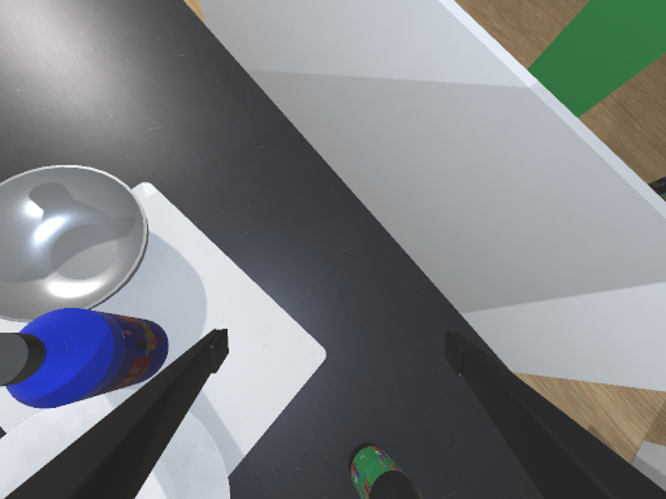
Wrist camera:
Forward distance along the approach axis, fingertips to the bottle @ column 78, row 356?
approximately 0.070 meters
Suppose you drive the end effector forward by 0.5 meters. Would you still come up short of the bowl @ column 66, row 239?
no
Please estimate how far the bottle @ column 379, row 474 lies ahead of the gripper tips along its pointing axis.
approximately 0.105 meters
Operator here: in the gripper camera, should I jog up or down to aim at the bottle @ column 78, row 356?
down
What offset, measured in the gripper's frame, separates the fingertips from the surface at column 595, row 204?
0.318 meters to the right; 0.046 meters up; 0.242 meters forward
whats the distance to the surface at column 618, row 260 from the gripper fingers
approximately 0.439 meters
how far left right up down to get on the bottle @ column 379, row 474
0.041 meters to the right; 0.191 meters down
